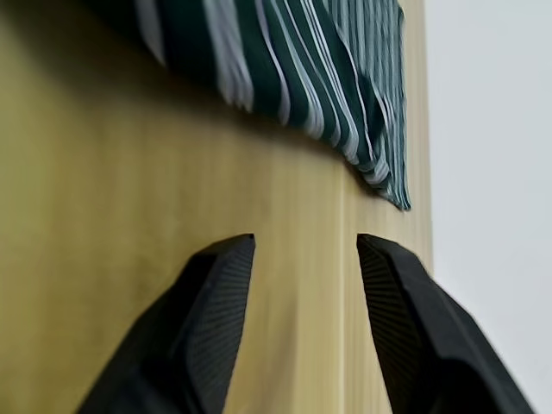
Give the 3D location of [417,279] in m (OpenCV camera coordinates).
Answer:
(0.034, 0.015, 0.065)

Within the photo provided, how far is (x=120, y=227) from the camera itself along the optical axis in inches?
3.39

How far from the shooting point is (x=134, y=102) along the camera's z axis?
0.295 feet

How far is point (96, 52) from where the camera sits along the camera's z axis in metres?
0.083

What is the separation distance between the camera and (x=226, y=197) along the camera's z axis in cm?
11.3

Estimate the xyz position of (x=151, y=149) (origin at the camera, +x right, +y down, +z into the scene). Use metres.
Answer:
(-0.046, -0.025, 0.092)

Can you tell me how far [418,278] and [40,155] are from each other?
4.17 inches

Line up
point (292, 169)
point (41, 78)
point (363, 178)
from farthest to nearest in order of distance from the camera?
1. point (363, 178)
2. point (292, 169)
3. point (41, 78)

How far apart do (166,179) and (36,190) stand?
35 millimetres

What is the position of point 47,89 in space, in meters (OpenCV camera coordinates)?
(-0.066, -0.037, 0.073)

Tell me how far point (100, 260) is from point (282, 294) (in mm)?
92

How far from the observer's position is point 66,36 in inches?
3.02

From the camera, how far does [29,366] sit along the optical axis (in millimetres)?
69

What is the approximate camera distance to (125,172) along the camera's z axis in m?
0.087

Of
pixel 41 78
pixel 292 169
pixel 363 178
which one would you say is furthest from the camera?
pixel 363 178

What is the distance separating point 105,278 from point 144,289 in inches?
0.50

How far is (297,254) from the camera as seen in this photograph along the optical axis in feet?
0.527

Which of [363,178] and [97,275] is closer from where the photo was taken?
[97,275]

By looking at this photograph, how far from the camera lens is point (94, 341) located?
8.1cm

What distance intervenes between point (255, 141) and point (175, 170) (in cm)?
4.6
